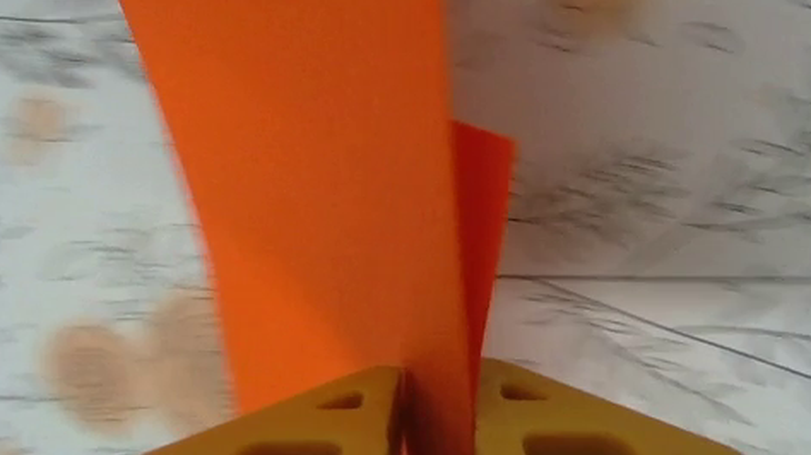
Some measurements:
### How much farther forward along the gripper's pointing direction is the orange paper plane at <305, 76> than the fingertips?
2.0 in

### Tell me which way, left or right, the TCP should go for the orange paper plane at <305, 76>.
left

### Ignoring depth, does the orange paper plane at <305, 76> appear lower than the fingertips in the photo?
no

